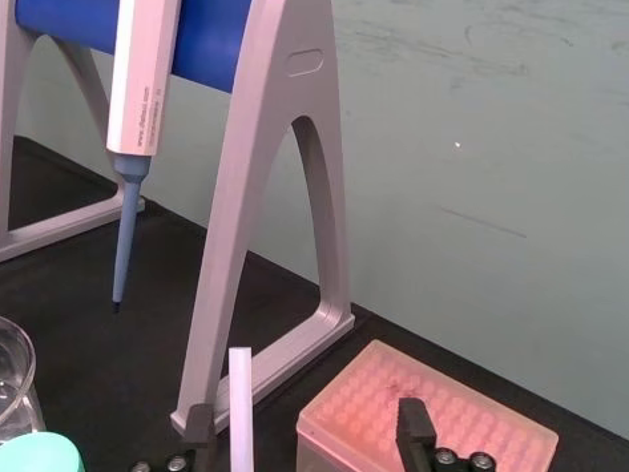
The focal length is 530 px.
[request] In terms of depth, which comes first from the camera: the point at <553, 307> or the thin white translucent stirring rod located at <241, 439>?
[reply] Should be the thin white translucent stirring rod located at <241, 439>.
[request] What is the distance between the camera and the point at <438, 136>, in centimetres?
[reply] I'd estimate 64.5 centimetres.
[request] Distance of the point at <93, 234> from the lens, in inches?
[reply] About 20.1 inches from the camera.
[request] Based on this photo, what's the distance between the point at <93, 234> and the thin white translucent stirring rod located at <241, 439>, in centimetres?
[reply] It's about 40.7 centimetres.
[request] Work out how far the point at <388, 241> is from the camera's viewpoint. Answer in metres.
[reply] 0.750 metres from the camera.
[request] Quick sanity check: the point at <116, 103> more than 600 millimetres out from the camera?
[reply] No.
